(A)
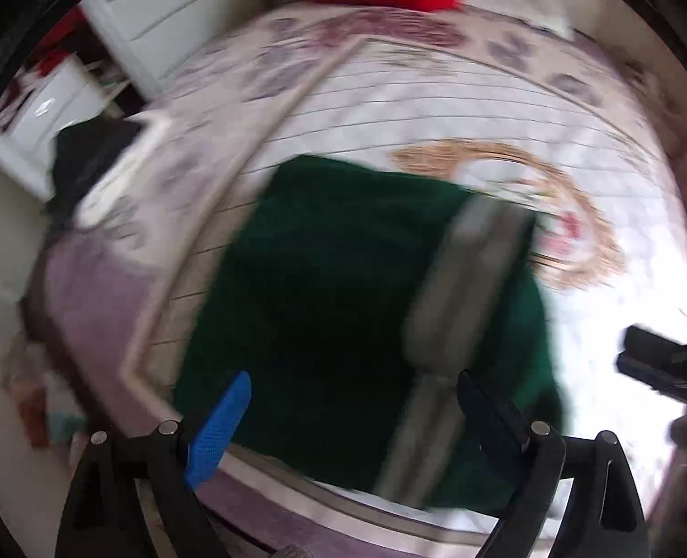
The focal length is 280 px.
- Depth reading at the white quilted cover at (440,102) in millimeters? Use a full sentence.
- The white quilted cover at (440,102) has a depth from the camera of 374mm.
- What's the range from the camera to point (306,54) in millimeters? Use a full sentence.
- The distance from the camera to point (306,54) is 485mm.
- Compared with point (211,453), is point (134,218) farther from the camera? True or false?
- true
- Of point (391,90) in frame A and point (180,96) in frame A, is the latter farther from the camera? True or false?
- true
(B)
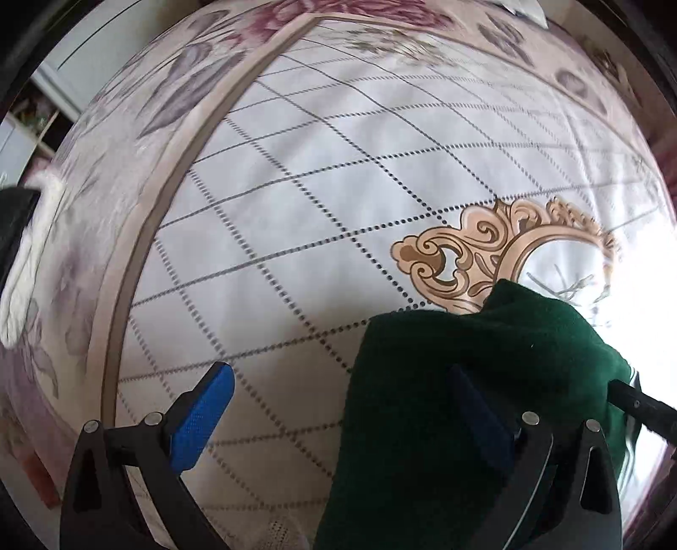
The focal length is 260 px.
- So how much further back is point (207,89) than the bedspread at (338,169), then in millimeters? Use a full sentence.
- Compared with the bedspread at (338,169), point (207,89) is farther from the lens by 33mm.
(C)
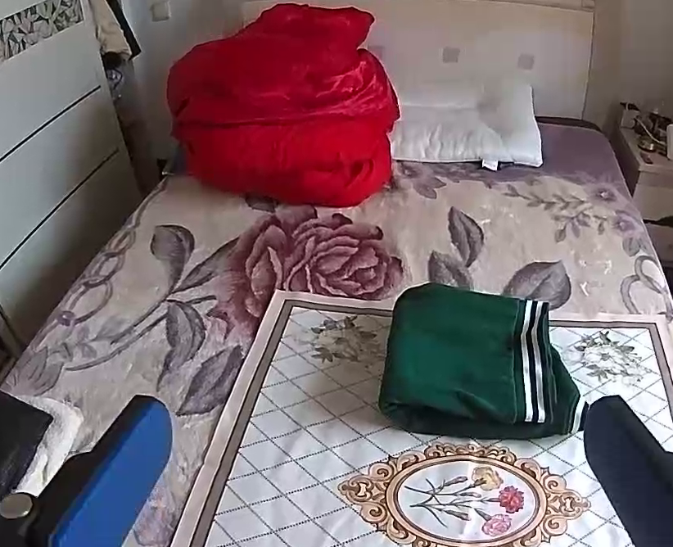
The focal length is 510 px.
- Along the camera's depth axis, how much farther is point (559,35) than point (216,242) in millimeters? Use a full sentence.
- The difference in camera distance, point (559,35) minus point (216,242), is 874mm.
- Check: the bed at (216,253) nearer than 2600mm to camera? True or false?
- true
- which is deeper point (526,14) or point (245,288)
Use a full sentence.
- In this photo, of point (526,14) and point (245,288), the more distant one is point (526,14).
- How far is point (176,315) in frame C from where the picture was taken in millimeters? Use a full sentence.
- The distance from the camera to point (176,315) in frame C is 993mm.
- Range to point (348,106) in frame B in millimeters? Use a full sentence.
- Measured from the camera, point (348,106) in frame B is 194mm away.
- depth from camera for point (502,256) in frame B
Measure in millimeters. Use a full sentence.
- Point (502,256) in frame B lies at roughly 160mm from the camera.
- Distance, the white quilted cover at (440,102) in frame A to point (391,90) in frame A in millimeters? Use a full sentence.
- As the crow flies, the white quilted cover at (440,102) in frame A to point (391,90) in frame A is 87mm.
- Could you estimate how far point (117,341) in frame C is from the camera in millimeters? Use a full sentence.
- From where the picture was taken, point (117,341) in frame C is about 944mm away.
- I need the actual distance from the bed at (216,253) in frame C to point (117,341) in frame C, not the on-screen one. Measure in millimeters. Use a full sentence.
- The straight-line distance between the bed at (216,253) in frame C and point (117,341) in frame C is 323mm.
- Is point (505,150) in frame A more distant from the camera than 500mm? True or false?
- false
